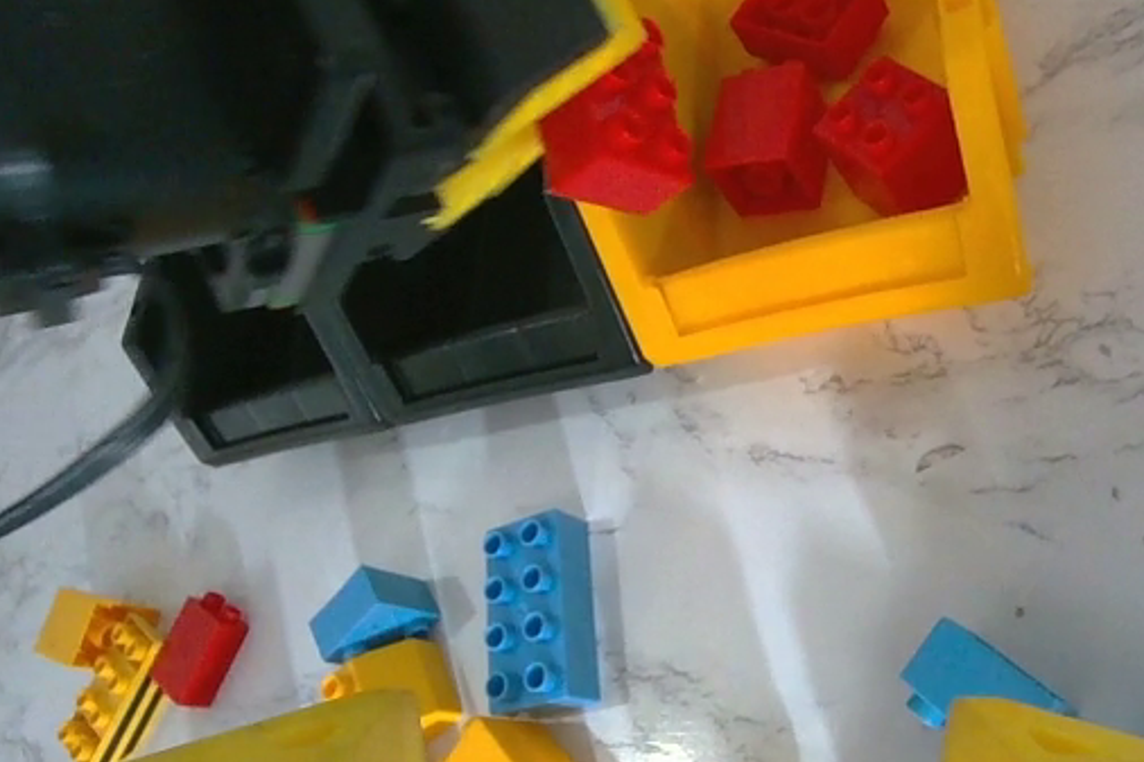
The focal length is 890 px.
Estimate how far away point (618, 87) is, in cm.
20.0
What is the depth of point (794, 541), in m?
0.276
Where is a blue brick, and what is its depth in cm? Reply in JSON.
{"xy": [539, 577], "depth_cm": 29.8}
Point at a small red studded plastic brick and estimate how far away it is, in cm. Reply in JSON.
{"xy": [817, 16], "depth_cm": 32.4}
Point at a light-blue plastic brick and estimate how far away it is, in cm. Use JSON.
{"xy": [952, 668], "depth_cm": 21.0}
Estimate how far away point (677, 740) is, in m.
0.272
